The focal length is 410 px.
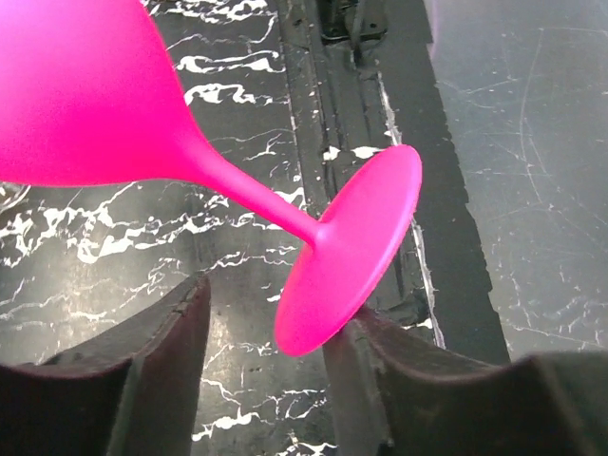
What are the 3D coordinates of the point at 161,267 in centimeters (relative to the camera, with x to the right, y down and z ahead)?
(-13.0, 3.6, 36.2)

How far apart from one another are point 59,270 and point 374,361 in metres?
0.370

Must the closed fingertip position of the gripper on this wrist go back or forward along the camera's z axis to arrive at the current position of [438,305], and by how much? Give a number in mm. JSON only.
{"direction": "forward", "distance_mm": 210}

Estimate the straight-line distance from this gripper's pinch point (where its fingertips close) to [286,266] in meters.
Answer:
0.218

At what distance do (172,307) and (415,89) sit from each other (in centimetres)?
38.5

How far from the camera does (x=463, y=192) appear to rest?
0.390 meters

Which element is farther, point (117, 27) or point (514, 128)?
point (514, 128)

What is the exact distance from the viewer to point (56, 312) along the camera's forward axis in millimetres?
346

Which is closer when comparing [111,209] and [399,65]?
[111,209]

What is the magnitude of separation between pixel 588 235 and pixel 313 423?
29.2 cm

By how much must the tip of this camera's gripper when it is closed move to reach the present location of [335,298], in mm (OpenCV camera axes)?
(23, -1, -42)

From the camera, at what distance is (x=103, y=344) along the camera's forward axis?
79 millimetres

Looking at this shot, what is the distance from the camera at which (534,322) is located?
1.174 ft

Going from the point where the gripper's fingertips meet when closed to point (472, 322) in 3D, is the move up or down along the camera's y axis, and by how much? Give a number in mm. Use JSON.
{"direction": "down", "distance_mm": 60}

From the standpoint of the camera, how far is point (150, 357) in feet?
0.241

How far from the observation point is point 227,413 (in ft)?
1.074

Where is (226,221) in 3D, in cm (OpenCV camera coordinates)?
(-7.2, -0.6, 37.6)

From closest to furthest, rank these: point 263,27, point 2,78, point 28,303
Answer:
1. point 2,78
2. point 28,303
3. point 263,27

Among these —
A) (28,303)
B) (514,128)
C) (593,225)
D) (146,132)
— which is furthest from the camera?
(514,128)

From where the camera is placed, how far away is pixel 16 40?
0.082 metres

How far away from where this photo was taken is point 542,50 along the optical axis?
0.442 metres

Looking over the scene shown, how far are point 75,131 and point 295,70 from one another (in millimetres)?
368

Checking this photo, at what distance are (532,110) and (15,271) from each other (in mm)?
518

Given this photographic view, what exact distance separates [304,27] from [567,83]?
0.896 feet

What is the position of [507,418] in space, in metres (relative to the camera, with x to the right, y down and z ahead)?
(0.019, 0.018, 0.039)

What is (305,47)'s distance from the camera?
0.442m
